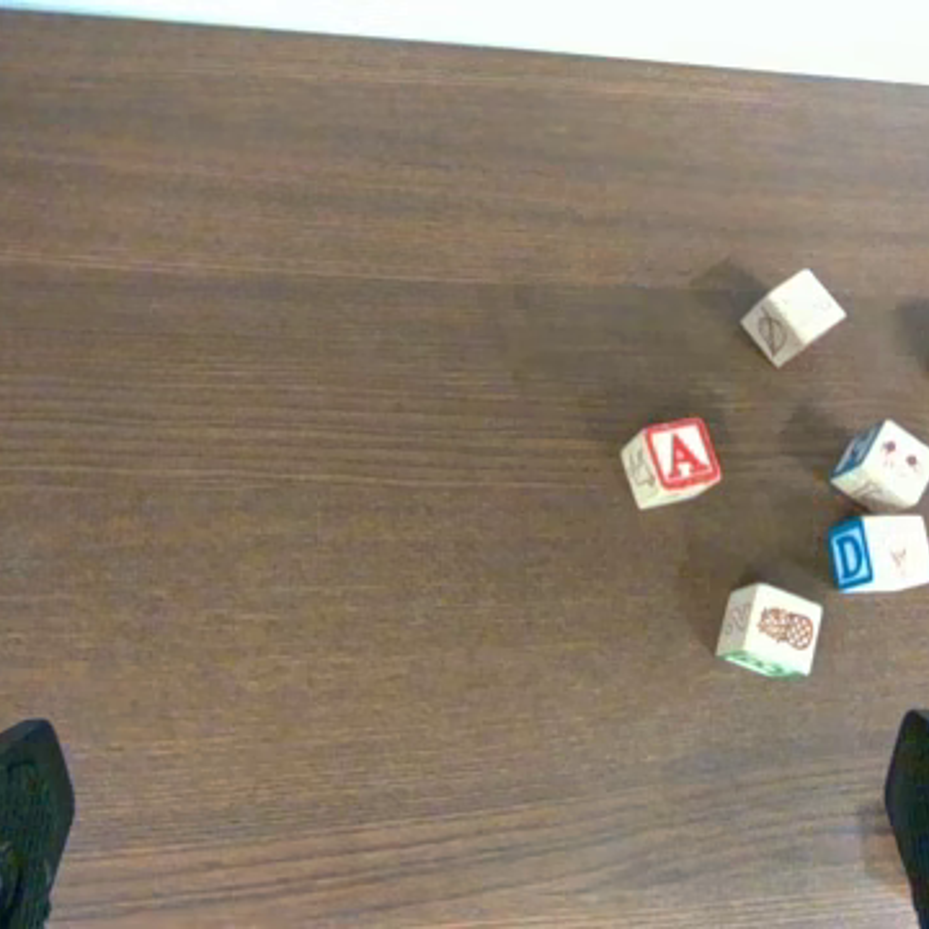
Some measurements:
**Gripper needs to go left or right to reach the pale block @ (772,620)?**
right

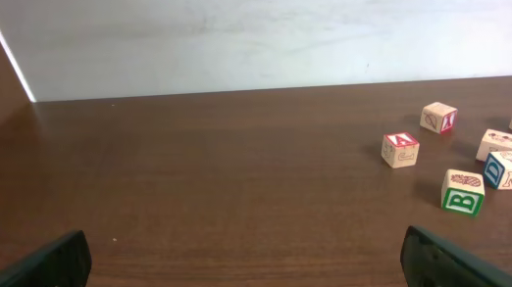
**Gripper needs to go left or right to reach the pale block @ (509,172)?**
right

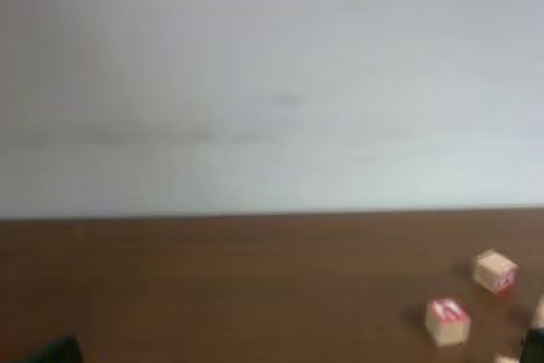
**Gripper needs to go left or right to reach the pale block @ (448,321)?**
right

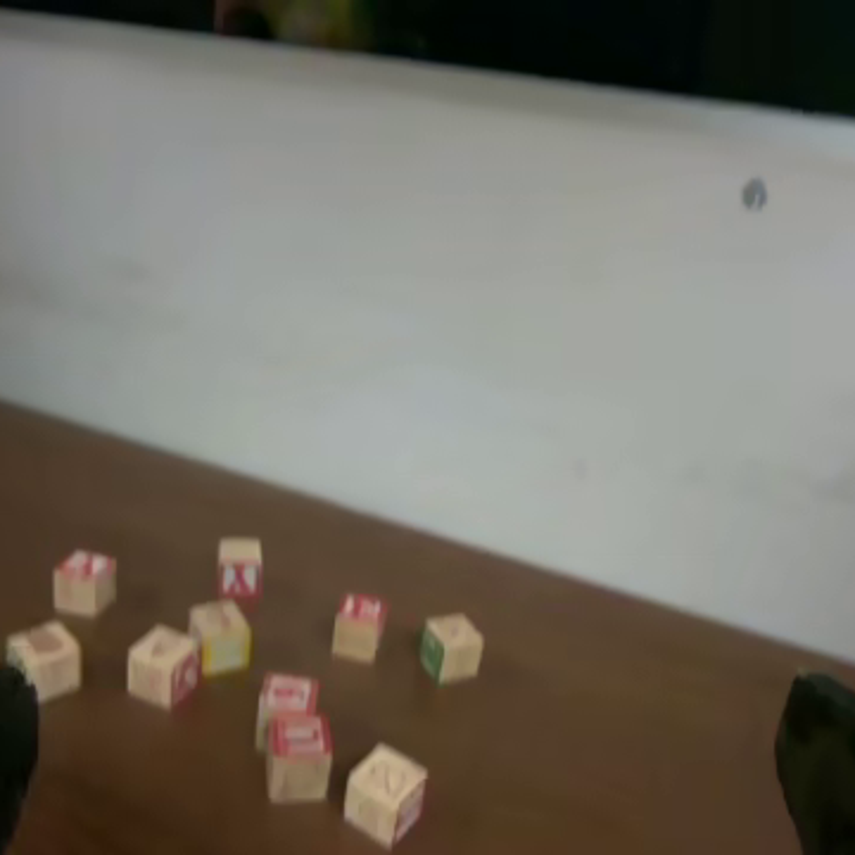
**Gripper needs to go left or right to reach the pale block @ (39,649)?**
left

